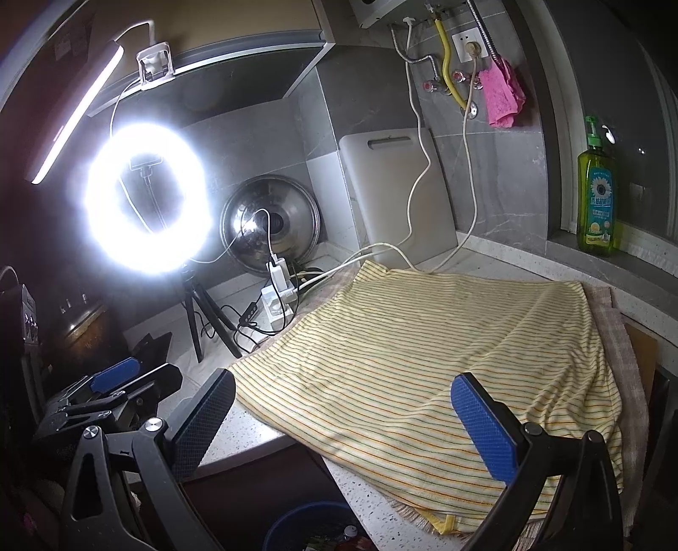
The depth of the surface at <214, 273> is 29 in.
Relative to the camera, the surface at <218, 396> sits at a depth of 4 in.
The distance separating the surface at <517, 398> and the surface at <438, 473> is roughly 5 in.
